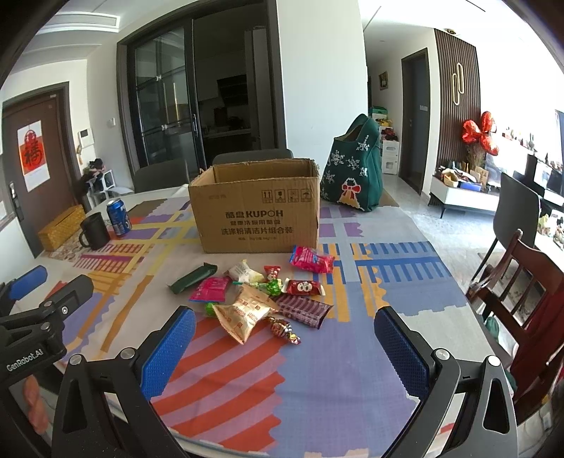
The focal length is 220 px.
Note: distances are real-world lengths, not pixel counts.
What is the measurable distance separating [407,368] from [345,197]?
51.3 cm

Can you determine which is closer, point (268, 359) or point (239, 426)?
point (239, 426)

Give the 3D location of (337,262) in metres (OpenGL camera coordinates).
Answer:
(0.096, -0.036, -0.386)

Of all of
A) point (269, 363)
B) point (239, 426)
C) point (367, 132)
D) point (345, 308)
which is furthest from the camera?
point (367, 132)

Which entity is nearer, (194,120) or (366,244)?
(366,244)

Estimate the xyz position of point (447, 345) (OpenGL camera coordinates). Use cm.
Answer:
(22.7, -14.3, -21.4)

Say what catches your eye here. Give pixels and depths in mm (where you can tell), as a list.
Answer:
- open cardboard box (256, 215): 373 mm
- patterned counter (317, 388): 203 mm
- brown door (34, 155)

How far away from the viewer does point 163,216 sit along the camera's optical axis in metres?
0.626

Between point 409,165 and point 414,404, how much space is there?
3.815 metres

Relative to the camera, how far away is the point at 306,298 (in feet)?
1.018

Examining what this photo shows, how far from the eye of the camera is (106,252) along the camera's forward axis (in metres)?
0.468

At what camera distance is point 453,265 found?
4.453ft

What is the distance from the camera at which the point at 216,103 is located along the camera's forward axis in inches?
122.33

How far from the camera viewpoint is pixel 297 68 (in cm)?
112.9

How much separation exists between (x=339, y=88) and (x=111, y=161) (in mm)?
2213

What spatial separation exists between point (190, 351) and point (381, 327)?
25.2cm

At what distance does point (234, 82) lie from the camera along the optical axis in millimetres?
2874

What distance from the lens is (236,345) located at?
10.13 inches
